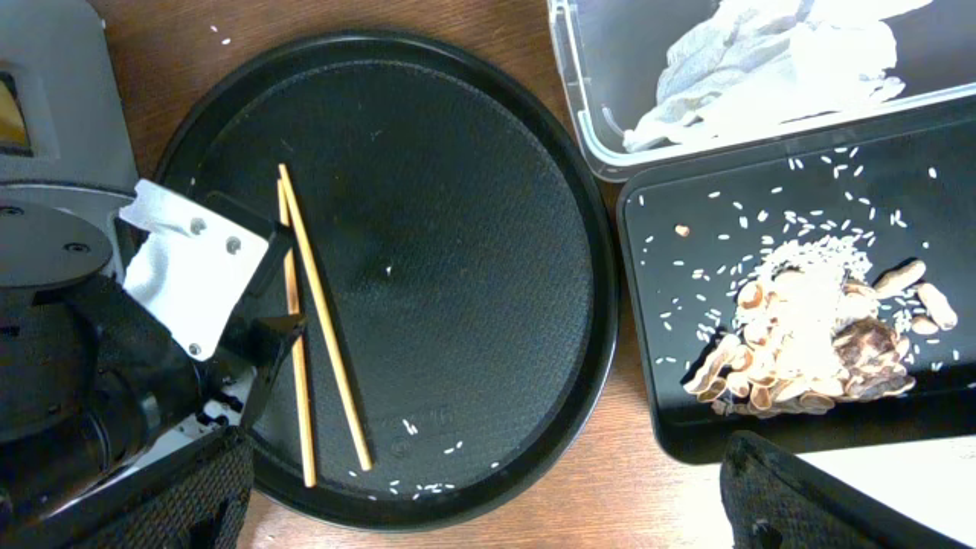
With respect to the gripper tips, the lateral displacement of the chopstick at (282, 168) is 0.153 m to the left.
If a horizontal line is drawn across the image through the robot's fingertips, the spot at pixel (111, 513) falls below it.
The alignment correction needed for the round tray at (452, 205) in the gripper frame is 0.024 m to the left and 0.031 m down.
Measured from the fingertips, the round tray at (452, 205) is 0.271 m away.
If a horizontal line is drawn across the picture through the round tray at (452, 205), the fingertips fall below it.
